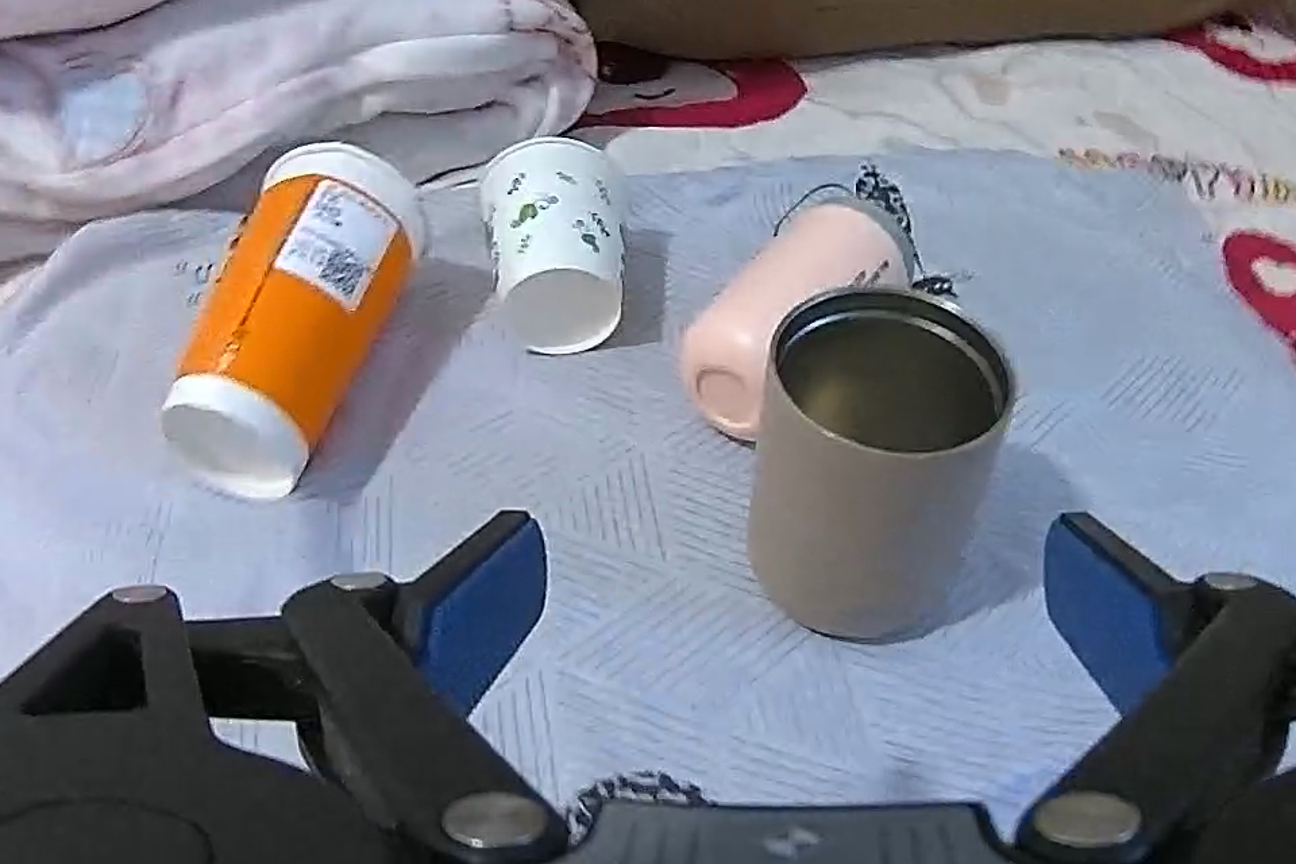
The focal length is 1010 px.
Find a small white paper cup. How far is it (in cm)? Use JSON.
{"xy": [555, 262], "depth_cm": 41.4}
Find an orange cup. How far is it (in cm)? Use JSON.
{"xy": [293, 317], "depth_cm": 35.5}
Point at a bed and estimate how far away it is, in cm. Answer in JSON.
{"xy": [1179, 161], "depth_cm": 69.0}
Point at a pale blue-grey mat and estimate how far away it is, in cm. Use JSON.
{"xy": [637, 542], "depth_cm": 37.1}
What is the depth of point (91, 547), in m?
0.32
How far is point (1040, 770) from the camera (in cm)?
30.9
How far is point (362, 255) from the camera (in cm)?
38.9
